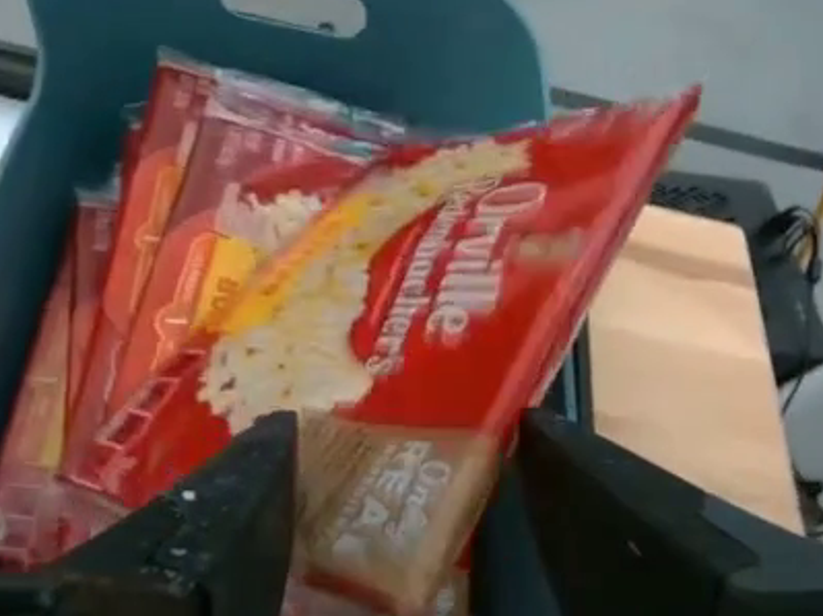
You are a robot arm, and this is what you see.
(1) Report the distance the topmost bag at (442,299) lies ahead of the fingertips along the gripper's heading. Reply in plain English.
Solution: Looking down the gripper's axis, the fingertips are behind the topmost bag at (442,299) by 25 mm.
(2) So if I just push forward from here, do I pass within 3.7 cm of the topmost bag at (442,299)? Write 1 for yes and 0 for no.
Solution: 1
